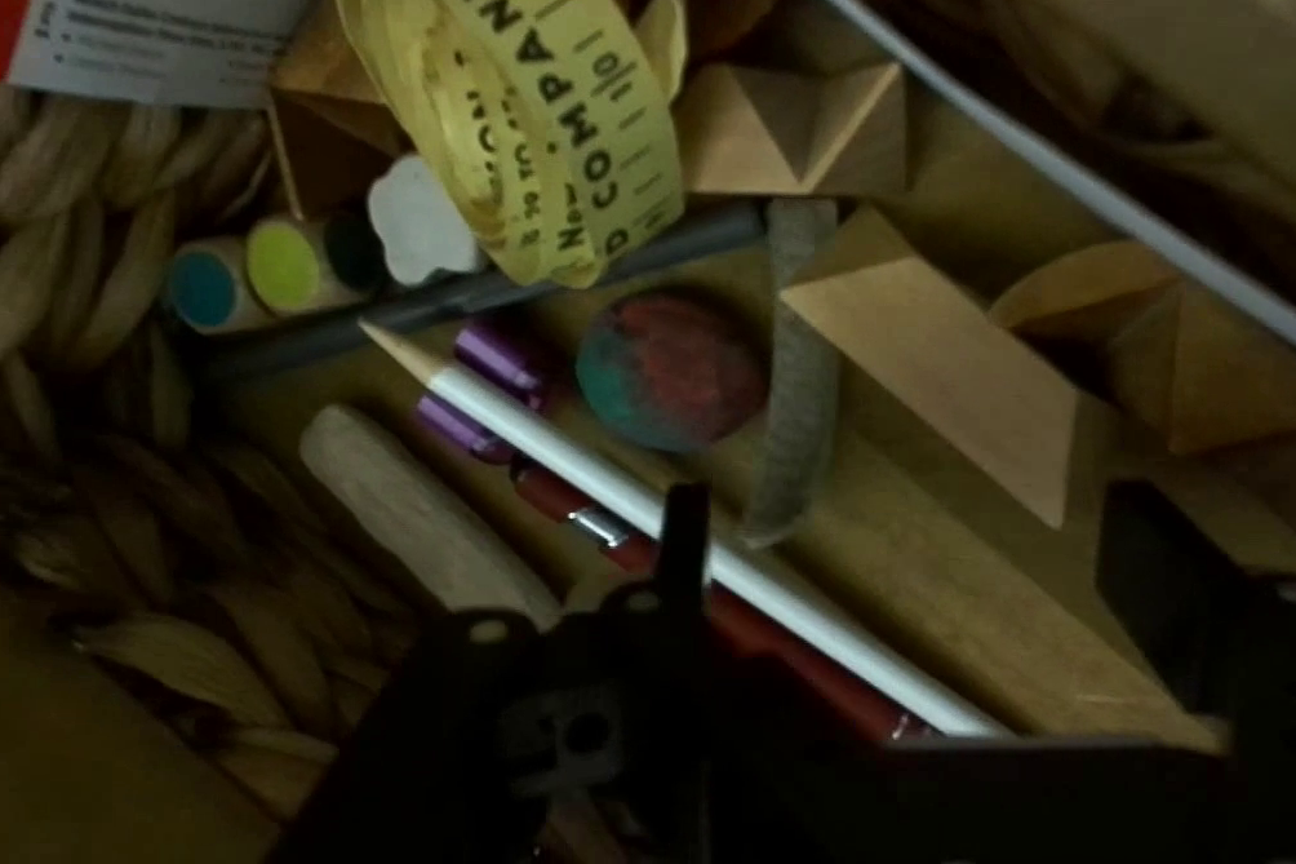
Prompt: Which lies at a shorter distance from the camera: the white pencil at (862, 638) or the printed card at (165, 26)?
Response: the printed card

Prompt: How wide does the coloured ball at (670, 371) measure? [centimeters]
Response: about 3.6 cm

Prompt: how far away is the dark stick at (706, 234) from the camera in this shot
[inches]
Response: about 6.8 in

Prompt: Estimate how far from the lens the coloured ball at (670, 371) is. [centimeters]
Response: about 17.8 cm

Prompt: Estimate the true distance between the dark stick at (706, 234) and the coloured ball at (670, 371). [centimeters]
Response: about 2.6 cm

